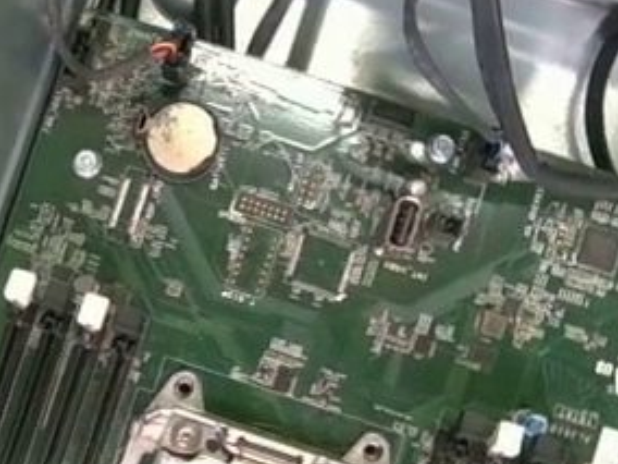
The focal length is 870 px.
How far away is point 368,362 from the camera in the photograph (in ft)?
0.806

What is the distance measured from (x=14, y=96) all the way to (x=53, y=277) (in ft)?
0.167

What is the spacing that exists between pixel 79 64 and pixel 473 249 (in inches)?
4.75

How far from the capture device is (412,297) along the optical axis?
25.0 centimetres

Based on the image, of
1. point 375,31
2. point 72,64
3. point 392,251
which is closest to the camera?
point 72,64

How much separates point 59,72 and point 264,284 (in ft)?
0.277

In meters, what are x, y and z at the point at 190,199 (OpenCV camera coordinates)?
(-0.034, -0.009, 0.246)

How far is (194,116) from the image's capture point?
0.244m

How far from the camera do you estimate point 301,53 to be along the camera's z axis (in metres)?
0.272

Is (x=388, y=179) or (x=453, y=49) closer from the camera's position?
(x=388, y=179)

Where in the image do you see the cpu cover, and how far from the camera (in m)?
(240, 454), 0.231 m

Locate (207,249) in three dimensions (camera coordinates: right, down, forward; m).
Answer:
(-0.029, 0.005, 0.245)

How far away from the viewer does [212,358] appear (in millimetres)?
240

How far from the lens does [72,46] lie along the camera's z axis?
0.246 metres

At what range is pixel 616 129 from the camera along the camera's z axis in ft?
0.913

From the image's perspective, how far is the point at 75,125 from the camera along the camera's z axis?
245 millimetres

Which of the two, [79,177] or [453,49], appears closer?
[79,177]

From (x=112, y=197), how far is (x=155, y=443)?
0.071 m
